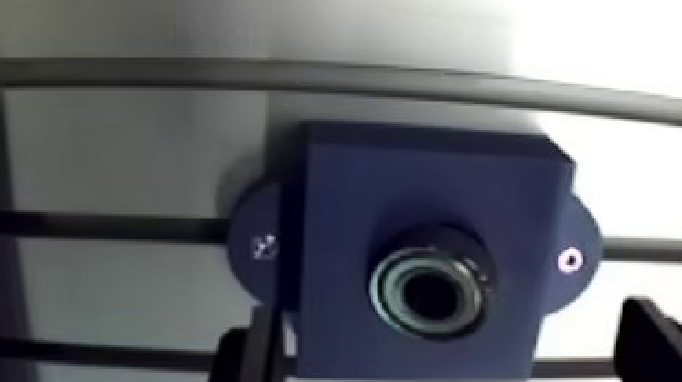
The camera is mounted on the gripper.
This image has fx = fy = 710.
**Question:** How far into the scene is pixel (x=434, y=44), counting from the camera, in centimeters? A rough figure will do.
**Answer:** 20 cm or so.

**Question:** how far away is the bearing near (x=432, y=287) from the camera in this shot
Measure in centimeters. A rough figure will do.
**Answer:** About 20 cm from the camera.

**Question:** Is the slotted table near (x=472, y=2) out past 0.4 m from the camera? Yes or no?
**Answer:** No.

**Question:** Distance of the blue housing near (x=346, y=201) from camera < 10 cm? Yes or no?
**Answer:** No.

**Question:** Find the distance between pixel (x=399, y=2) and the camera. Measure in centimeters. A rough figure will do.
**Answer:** 19 cm from the camera.

